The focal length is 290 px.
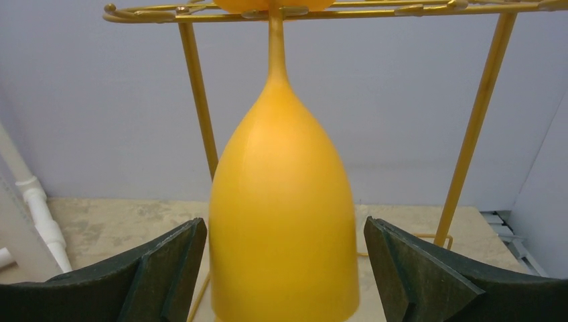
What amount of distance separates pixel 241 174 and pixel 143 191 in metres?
0.532

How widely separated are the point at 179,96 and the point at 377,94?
32.1 cm

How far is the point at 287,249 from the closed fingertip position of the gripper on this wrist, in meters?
0.035

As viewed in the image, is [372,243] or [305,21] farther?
[305,21]

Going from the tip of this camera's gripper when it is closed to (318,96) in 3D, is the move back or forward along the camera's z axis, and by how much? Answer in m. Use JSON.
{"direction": "forward", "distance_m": 0.312}

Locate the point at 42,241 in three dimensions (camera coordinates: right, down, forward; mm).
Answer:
(-246, 76, 286)

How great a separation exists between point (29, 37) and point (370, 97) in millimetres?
545

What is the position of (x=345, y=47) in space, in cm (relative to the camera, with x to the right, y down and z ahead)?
(8.1, -17.2, 42.3)

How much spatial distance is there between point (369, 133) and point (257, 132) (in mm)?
391

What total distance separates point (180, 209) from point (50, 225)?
0.202m

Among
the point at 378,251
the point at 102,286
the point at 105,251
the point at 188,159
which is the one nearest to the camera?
the point at 102,286

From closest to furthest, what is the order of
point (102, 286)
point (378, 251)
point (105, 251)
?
point (102, 286), point (378, 251), point (105, 251)

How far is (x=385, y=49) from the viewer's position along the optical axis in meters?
0.419

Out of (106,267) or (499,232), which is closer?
(106,267)

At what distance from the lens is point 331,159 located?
0.414ft

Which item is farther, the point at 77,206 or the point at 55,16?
the point at 77,206

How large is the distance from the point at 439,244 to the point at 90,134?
58.4 centimetres

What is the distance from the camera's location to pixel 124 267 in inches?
3.08

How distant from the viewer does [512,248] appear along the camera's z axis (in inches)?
17.90

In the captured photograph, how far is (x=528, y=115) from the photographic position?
1.460 ft

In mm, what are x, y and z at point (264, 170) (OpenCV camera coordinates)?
(-10, 2, 116)

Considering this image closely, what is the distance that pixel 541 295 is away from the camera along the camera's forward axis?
0.046 meters

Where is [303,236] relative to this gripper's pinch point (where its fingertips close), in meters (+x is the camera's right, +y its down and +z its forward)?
(0.007, 0.002, -0.034)

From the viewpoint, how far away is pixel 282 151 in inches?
4.63

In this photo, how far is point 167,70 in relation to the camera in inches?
18.18

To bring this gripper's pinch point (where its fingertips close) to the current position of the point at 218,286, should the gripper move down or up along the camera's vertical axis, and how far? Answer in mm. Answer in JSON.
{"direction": "down", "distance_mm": 26}

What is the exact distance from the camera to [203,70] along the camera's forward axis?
456mm
